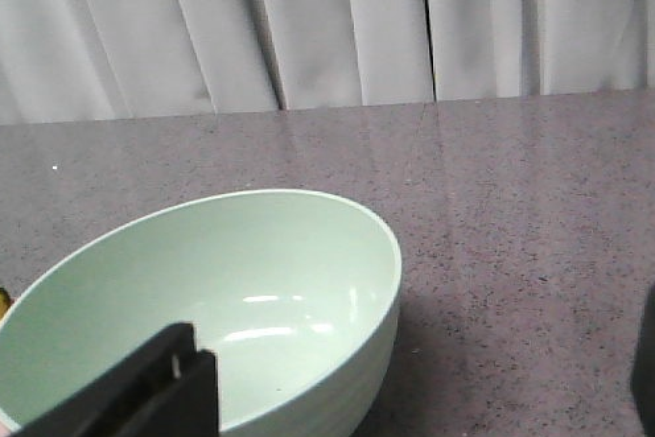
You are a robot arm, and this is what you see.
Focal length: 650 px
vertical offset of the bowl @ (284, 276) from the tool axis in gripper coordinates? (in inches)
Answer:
down: 5.1
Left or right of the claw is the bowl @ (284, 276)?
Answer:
left
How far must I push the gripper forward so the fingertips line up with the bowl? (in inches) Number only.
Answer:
10.6
